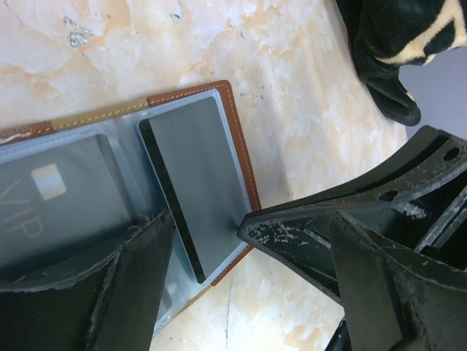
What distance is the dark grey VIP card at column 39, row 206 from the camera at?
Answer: 0.113 meters
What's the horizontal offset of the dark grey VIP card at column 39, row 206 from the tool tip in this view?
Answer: left: 0.076 meters
